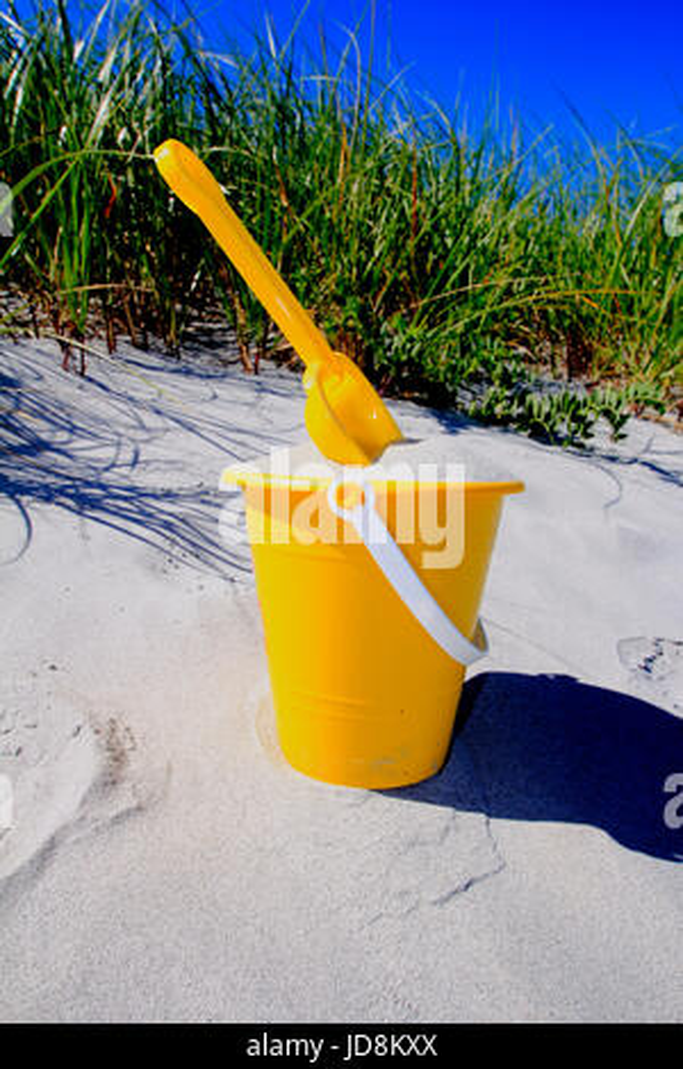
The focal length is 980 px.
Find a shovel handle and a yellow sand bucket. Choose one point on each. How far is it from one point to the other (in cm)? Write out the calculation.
Shovel handle: at (240, 249), depth ≈ 57.2 cm
Yellow sand bucket: at (367, 619), depth ≈ 58.5 cm
Gap in the image plane ≈ 23.0 cm
Depth gap = 58.5 − 57.2 = 1.3 cm
Distance = √(gap in the image plane² + depth gap²) = √(23.0² + 1.3²) = 23.0 cm
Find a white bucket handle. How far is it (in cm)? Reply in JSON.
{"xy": [406, 576], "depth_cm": 55.1}
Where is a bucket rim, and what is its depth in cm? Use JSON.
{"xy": [374, 483], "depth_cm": 54.5}
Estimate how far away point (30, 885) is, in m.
0.524
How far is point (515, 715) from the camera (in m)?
0.709
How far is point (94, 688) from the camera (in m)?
0.653
